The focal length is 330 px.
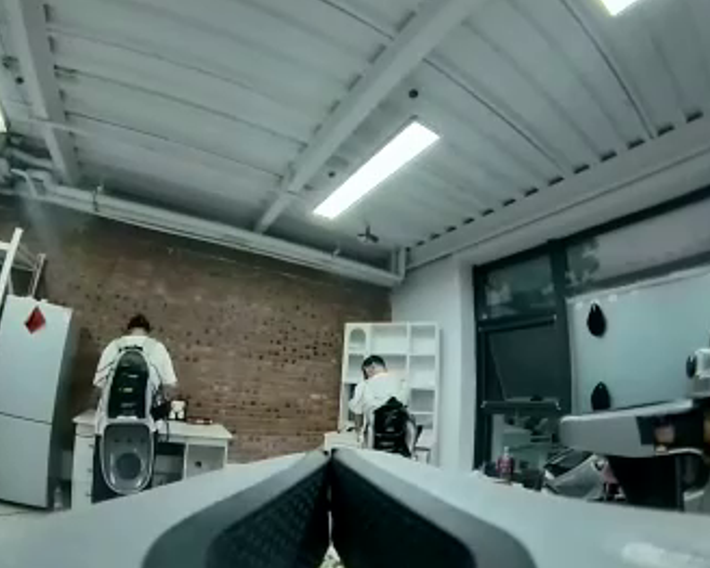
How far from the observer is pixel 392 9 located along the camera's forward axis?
1.427 meters

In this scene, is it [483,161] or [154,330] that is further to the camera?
[154,330]

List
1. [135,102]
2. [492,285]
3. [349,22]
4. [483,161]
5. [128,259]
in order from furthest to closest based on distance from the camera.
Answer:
[492,285]
[128,259]
[483,161]
[135,102]
[349,22]

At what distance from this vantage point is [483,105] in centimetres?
200.9

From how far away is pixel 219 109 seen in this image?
2101mm

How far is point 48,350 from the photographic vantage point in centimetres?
186.9

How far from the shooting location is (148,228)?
308.0cm

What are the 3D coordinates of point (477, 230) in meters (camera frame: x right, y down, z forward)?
(1.337, -0.580, 3.455)

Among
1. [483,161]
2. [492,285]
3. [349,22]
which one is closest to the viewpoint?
[349,22]

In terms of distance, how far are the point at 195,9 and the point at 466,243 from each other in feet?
10.515

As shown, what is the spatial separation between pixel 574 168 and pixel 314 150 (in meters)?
2.229

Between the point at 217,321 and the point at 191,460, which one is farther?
the point at 217,321

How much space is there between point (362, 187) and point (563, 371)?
8.116 ft

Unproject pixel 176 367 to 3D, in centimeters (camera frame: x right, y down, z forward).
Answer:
(-178.1, 83.8, 295.1)

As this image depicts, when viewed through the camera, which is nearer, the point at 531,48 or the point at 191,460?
the point at 531,48

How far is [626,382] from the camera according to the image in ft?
7.677

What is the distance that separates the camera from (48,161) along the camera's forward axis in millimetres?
2271

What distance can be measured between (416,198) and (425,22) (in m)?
1.913

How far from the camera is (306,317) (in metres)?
3.895

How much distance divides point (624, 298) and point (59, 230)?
5434 millimetres

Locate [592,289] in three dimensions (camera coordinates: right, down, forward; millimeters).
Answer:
(2266, 47, 2776)

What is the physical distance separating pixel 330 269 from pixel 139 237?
7.150ft

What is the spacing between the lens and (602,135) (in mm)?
2098
